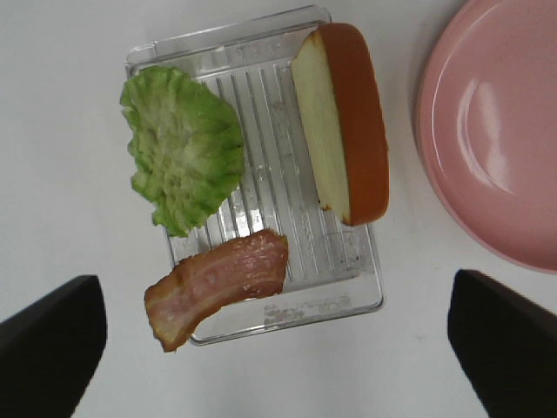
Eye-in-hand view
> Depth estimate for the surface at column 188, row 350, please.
33.3 cm
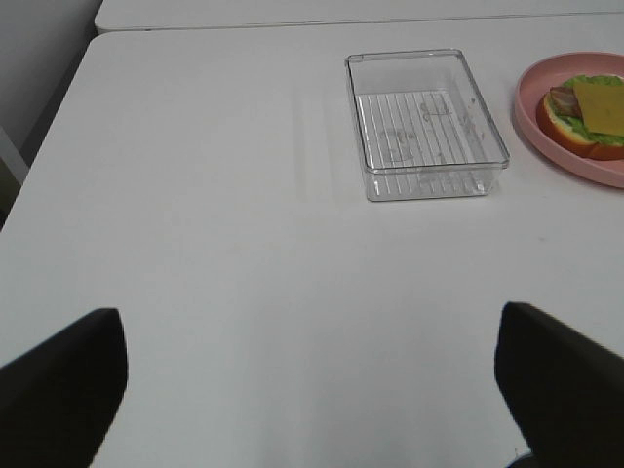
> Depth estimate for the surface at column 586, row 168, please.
47.3 cm
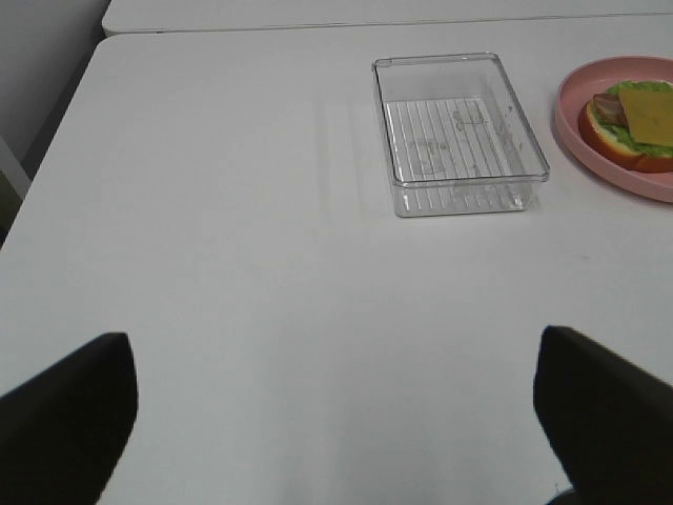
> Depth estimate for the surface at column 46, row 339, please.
39.5 cm
